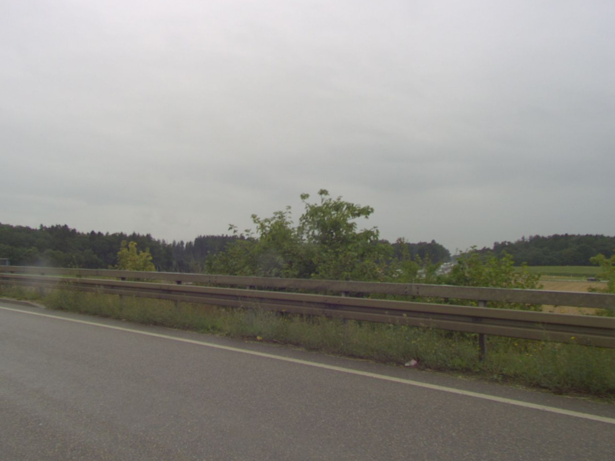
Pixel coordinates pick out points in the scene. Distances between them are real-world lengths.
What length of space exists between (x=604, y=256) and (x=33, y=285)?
1334cm

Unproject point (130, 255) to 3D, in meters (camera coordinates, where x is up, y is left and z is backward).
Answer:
(-1.04, 7.43, -19.81)

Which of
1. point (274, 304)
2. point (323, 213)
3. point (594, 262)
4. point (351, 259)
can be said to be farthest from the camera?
point (323, 213)

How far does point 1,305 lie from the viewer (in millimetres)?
12083

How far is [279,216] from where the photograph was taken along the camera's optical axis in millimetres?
12316

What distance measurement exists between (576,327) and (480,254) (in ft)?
12.0

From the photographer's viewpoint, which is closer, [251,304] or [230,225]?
[251,304]

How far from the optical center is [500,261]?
9.00 meters

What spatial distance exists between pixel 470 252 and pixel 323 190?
449 centimetres

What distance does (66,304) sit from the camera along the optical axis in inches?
429

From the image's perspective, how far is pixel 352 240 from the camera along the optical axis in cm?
1229

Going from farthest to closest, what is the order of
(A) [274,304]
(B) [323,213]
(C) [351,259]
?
(B) [323,213], (C) [351,259], (A) [274,304]

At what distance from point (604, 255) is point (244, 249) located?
771 centimetres

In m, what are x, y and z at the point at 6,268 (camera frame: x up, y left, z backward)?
(-1.29, 10.69, -16.31)

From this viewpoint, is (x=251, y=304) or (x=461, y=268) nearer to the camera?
(x=251, y=304)

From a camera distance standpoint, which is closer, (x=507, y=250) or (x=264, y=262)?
(x=507, y=250)

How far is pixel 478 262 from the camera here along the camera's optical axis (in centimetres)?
920

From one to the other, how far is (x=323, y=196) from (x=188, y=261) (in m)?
4.28

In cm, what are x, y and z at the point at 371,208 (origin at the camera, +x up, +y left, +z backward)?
(55, -167, -1301)

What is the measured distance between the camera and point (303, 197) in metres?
13.2

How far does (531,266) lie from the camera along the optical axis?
917cm

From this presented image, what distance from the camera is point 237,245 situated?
42.5 ft

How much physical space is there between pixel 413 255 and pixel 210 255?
6.16 metres
